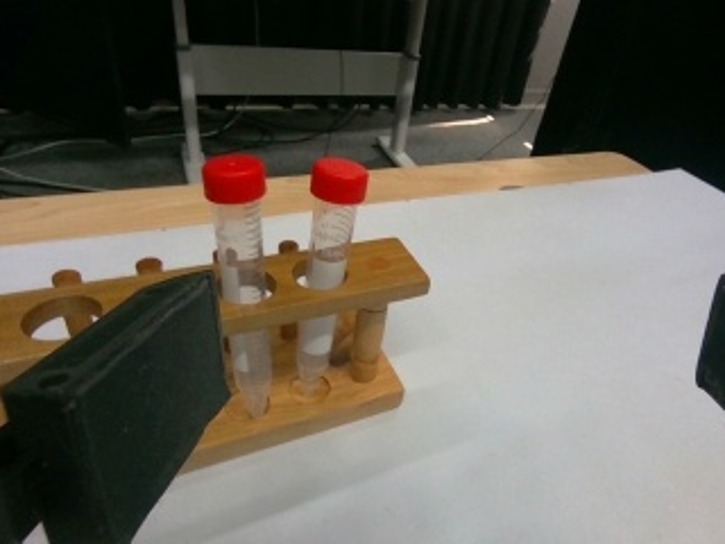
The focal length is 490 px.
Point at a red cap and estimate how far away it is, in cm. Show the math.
Pixel: (232, 173)
Edge pixels: (205, 179), (263, 179)
Apparent size = 263 - 205 = 58 px
Real size ~ 1.9 cm
Depth = focal length * real size / apparent size = 490 * 1.9 / 58 = 16.1 cm
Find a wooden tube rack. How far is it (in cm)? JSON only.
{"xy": [363, 391], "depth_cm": 24.9}
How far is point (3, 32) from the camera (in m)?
1.413
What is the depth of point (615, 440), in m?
0.269
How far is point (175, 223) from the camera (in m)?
0.390
